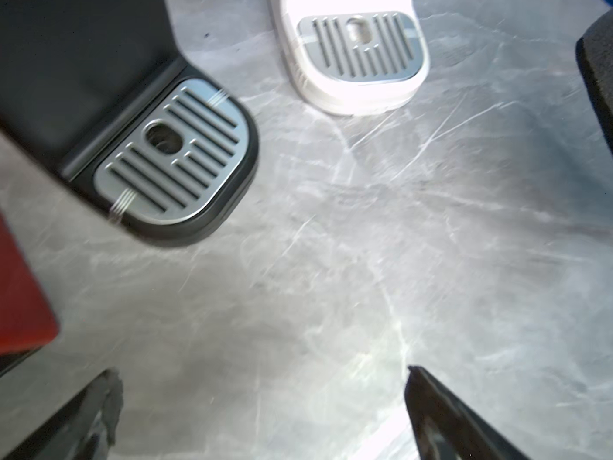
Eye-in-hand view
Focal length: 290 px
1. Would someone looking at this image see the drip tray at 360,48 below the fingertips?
No.
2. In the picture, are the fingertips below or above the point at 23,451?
The fingertips appear above the point at 23,451 in the picture.
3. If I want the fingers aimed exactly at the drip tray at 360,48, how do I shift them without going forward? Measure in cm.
Shift it 7.7 centimetres right and 9.5 centimetres up.
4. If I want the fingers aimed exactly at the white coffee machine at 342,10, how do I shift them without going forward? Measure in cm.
Shift it 6.6 centimetres right and 12.3 centimetres up.
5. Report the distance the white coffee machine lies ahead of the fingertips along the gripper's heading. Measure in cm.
23.5 centimetres ahead.
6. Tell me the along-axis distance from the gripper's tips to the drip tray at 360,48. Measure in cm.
The drip tray at 360,48: 20.8 centimetres.
